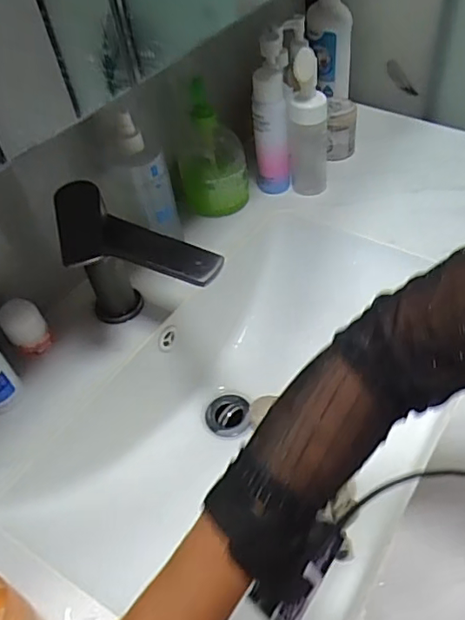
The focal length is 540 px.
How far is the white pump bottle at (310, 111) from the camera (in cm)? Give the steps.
Endpoints: (307, 45), (307, 196)
Physical size ≈ 19.1 cm
Apparent size = 196 - 45 = 151 px
Distance = focal length · physical size / apparent size = 540 · 19.1 / 151 = 68.3 cm
